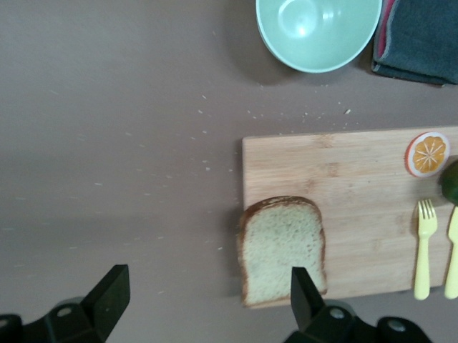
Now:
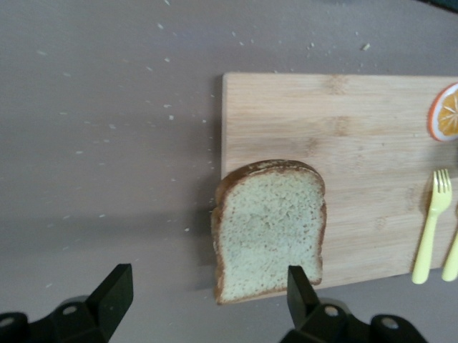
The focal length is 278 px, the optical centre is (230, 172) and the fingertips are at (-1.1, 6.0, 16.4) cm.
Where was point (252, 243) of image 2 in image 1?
[267, 258]
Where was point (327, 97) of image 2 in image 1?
[319, 150]
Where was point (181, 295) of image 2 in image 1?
[217, 300]
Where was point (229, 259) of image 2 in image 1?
[250, 270]
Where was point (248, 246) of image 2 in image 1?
[265, 260]
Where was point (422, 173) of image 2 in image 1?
[408, 203]
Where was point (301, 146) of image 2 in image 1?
[302, 186]
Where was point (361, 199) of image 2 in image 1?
[356, 224]
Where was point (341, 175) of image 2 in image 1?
[337, 206]
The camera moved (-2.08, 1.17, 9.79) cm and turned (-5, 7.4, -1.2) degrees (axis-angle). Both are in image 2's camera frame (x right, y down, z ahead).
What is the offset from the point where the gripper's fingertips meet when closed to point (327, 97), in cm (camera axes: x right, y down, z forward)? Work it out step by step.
Same point in image 1: (319, 150)
Lens distortion: small
Without the rotation = (319, 150) rotated by (5, -7.4, 1.2) degrees = (282, 128)
Disparity in x = 282 - 327 = -45 px
Pixels from centre = 282 - 230 = 52 px
Depth = (focal length · move right - pixels from centre · move ahead) / disparity = (278 · (-2.08) - 52 · 9.79) / (-45) = (-578.24 - 509.08) / (-45) = -1087.32 / (-45) = 24.2 cm
Right of the camera = (x - centre x) · depth / focal length = (327 - 230) · 24.2 / 278 = 8.4 cm
Down from the camera = (y - centre y) · depth / focal length = (97 - 172) · 24.2 / 278 = -6.5 cm
Offset = (right, down, depth) - fingertips = (8.4, -6.5, 24.2) - (-1.1, 6.0, 16.4) = (9.5, -12.5, 7.8) cm
If I closed now, would that point be between the fingertips? no
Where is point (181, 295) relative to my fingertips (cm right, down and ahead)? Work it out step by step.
Same point in image 1: (217, 300)
Lens distortion: small
Without the rotation = (217, 300) rotated by (5, -7.4, 1.2) degrees = (179, 273)
Disparity in y = 273 - 295 = -22 px
Pixels from centre = 273 - 172 = 101 px
Depth = (focal length · move down - pixels from centre · move ahead) / disparity = (278 · 1.17 - 101 · 9.79) / (-22) = (325.26 - 988.79) / (-22) = -663.53 / (-22) = 30.2 cm
Right of the camera ≈ -5.4 cm
Down from the camera ≈ 13.5 cm
Offset = (right, down, depth) - fingertips = (-5.4, 13.5, 30.2) - (-1.1, 6.0, 16.4) = (-4.3, 7.5, 13.8) cm
If I closed now, would that point be between the fingertips? no
